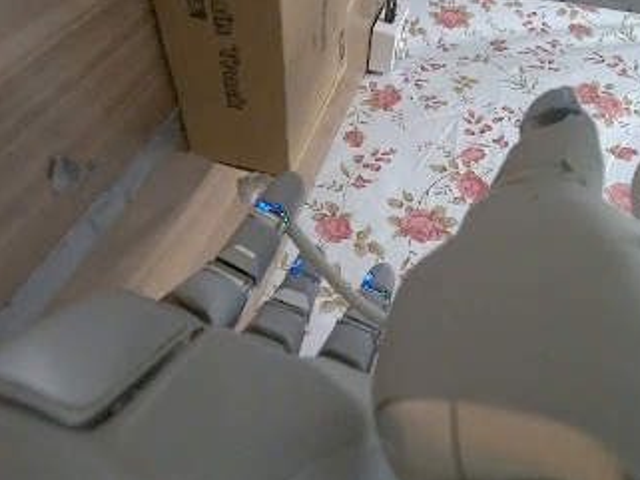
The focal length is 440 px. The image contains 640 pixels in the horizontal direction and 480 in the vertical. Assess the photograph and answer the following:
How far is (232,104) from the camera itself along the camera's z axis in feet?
0.84

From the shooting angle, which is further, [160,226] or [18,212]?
[160,226]

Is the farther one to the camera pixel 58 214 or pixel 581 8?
pixel 581 8

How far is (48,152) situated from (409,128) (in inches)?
24.01

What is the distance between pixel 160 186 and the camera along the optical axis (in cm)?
27.3

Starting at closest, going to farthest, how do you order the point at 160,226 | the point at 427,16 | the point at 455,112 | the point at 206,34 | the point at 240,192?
the point at 206,34, the point at 160,226, the point at 240,192, the point at 455,112, the point at 427,16

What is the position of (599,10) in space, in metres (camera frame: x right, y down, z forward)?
(0.637, -0.481, 0.979)

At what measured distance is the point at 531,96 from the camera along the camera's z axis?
77.3cm

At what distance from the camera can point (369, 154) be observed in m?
0.69

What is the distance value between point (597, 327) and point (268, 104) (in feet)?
0.72

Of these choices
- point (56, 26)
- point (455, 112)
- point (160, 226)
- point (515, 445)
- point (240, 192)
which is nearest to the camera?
point (515, 445)

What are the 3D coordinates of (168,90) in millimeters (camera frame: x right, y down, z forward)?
(-83, -77, 258)

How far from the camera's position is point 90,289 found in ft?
0.77

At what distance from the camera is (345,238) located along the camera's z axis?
58.1 centimetres

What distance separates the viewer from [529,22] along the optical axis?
3.120ft

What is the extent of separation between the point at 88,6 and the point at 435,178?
0.53 metres

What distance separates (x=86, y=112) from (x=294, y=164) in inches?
4.50

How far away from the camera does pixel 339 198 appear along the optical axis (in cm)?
62.6

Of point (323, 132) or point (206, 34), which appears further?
point (323, 132)

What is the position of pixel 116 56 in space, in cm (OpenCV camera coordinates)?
(-9.2, -7.7, 21.4)

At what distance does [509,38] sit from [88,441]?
3.433ft

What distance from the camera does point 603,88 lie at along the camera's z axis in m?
0.78
